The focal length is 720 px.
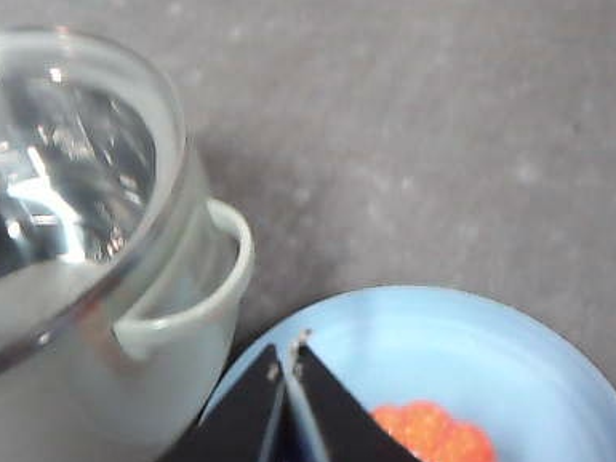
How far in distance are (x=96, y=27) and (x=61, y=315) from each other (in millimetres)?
474

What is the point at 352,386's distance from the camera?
0.38m

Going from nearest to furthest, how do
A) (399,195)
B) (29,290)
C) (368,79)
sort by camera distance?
(29,290), (399,195), (368,79)

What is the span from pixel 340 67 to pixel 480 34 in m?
0.12

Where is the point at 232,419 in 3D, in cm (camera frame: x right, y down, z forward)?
(-1.0, 2.6, 9.8)

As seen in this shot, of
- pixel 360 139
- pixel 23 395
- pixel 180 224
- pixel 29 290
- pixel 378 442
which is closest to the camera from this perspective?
pixel 378 442

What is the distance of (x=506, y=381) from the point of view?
363mm

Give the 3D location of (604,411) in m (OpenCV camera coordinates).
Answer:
(0.134, 0.082, 0.334)

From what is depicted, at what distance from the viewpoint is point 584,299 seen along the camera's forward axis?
1.305ft

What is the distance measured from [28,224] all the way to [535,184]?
0.31 metres

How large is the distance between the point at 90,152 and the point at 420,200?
8.07 inches

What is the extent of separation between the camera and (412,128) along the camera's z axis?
0.51 m

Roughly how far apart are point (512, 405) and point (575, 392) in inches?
1.16

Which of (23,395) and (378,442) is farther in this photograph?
(23,395)

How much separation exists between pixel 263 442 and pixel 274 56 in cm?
53.0

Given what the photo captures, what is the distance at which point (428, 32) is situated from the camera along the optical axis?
0.59m

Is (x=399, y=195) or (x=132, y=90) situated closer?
(x=132, y=90)

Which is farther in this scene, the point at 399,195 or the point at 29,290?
the point at 399,195

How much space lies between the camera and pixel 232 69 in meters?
0.59

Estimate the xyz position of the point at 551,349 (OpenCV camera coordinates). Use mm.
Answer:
(118, 58, 356)

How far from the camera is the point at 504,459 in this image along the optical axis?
0.34 meters

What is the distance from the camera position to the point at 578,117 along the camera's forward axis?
1.631 feet

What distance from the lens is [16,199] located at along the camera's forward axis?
1.373 feet
